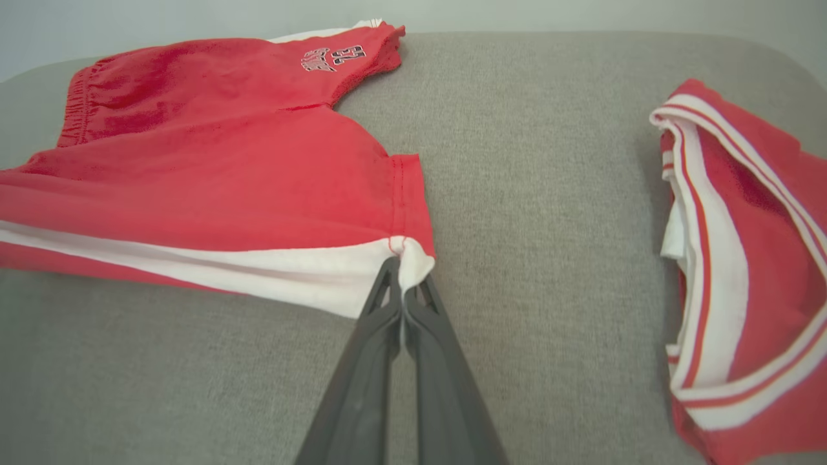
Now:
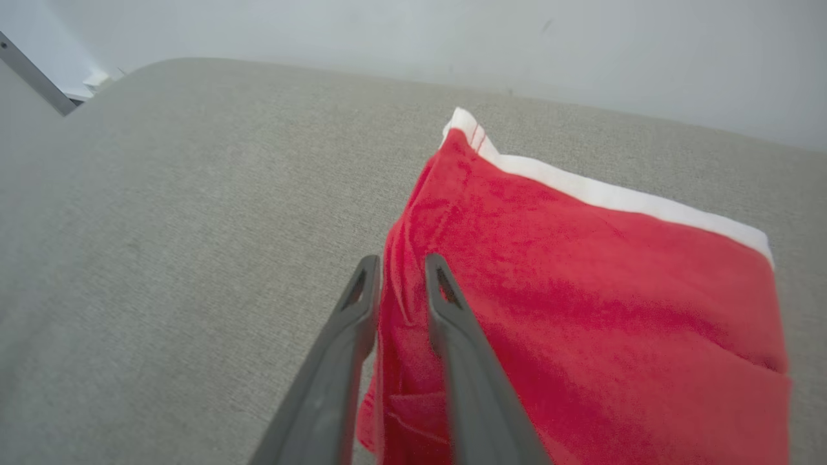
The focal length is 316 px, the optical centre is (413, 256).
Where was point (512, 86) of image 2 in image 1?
hidden
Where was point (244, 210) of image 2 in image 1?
hidden
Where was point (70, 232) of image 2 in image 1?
out of view
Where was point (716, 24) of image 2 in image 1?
out of view
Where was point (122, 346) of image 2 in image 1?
out of view
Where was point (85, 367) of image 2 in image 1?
out of view
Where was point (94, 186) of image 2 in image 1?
out of view
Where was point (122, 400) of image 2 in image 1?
out of view
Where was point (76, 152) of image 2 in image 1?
out of view
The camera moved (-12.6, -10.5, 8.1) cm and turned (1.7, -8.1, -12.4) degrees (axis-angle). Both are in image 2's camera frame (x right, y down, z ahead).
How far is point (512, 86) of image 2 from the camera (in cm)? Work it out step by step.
Match in image 1: hidden, so can't triangulate
Depth ≈ 45.4 cm
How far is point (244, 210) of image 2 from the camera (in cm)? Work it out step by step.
Match in image 1: hidden, so can't triangulate
Depth ≈ 22.5 cm
